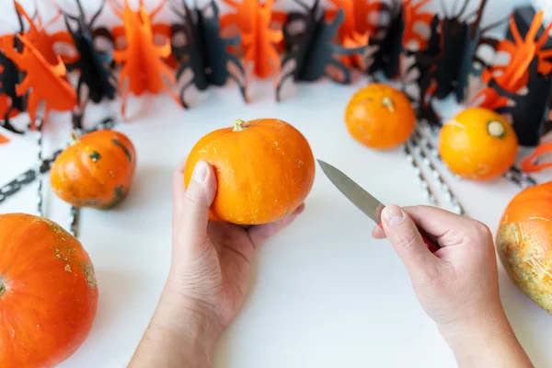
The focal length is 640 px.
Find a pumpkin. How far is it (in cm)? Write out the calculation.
Pixel: (256, 170)
Edge pixels: (184, 170), (314, 170)
Size in pixels = 314 − 184 = 130 px
Real size ≈ 10.3 cm
Depth = focal length × real size ÷ size in pixels = 640 × 10.3 ÷ 130 = 50.7 cm
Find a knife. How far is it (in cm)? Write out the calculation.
Pixel: (363, 199)
Edge pixels: (316, 160), (435, 251)
Size in pixels = √((435 − 316)² + (251 − 160)²) = 150 px
Real size ≈ 12.9 cm
Depth = focal length × real size ÷ size in pixels = 640 × 12.9 ÷ 150 = 55.0 cm
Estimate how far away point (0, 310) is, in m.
0.493
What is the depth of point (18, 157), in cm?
67.5
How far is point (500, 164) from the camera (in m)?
0.647
